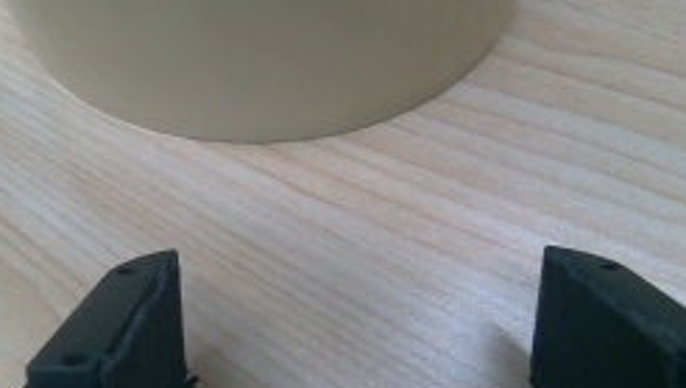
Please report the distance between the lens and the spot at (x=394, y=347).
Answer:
10.8 centimetres
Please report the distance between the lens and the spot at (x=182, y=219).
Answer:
12.2 centimetres
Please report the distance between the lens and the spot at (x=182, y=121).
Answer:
12.9 centimetres
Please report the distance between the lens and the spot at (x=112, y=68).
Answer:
12.2 centimetres
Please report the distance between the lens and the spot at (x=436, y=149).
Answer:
13.5 centimetres
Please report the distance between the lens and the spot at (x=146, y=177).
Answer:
12.8 centimetres
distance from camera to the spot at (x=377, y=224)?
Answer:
12.3 centimetres
